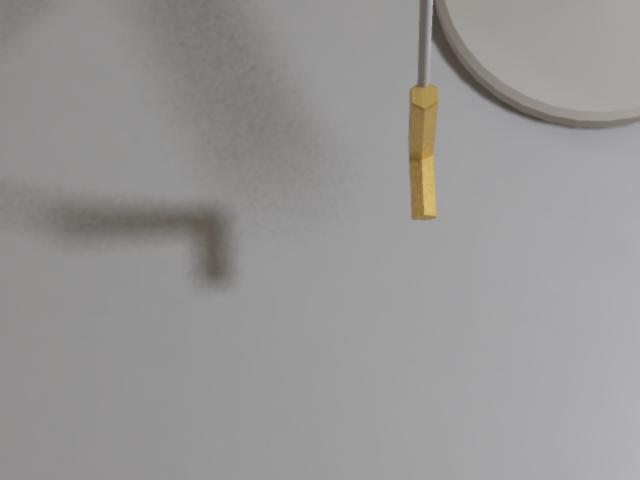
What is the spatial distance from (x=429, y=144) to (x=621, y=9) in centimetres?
17.7

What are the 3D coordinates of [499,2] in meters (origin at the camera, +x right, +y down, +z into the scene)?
(0.074, -0.098, 0.612)

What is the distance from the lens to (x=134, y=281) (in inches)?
23.79

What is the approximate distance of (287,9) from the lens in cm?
63.1

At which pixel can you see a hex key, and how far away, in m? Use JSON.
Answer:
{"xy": [422, 150], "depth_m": 0.471}

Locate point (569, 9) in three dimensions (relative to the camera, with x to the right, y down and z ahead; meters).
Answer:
(0.103, -0.095, 0.609)

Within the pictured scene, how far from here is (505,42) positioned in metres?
0.607

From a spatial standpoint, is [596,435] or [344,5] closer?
[596,435]

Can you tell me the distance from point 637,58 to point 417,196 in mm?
165

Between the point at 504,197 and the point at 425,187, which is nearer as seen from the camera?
the point at 425,187

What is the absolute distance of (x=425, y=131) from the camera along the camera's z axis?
449 mm

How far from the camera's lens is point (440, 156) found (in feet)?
2.004

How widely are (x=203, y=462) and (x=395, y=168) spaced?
143mm

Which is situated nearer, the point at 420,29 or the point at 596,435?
the point at 420,29

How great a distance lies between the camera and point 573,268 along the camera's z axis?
0.596 meters

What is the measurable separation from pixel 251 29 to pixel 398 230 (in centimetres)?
10.9

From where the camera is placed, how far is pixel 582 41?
60.5 cm

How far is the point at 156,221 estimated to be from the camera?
61.0cm
